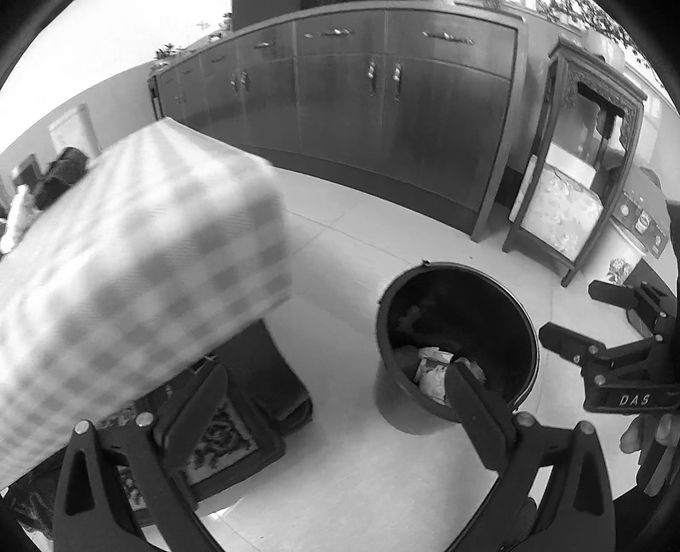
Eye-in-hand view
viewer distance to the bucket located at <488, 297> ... 36.3 cm.
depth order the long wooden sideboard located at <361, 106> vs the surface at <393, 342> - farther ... The long wooden sideboard located at <361, 106>.
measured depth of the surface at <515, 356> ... 31.2 cm.
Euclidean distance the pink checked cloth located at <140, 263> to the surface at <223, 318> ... 6.6 cm.
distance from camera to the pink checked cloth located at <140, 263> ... 9.5 cm.
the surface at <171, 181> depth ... 13.1 cm.
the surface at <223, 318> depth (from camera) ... 15.0 cm.
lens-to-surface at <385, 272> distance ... 69.6 cm.
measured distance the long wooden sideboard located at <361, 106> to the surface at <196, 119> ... 124.9 cm.
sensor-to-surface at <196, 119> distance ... 126.8 cm.
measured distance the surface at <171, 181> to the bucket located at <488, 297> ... 43.0 cm.
